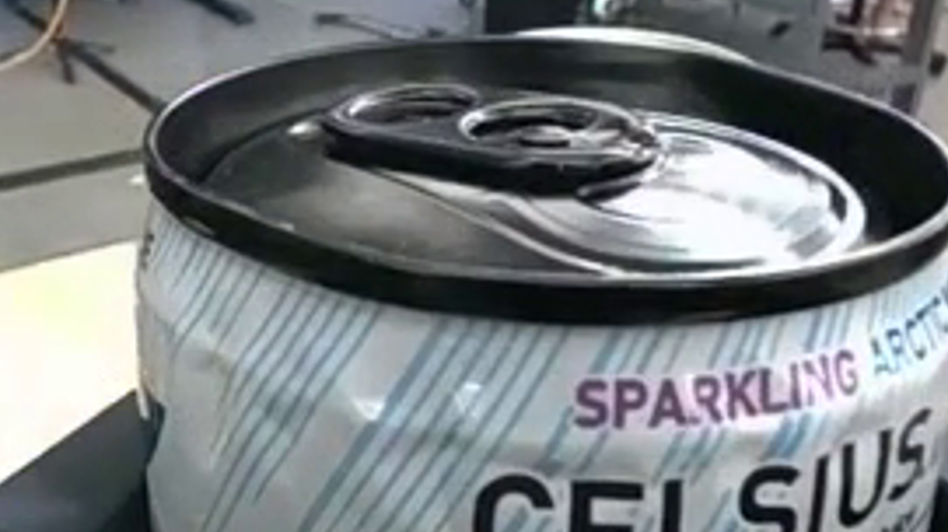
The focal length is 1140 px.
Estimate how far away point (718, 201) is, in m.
0.072
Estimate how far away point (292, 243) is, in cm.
6.3
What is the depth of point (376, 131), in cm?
7.4
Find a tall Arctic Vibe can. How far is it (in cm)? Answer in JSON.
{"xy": [554, 302], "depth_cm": 5.9}
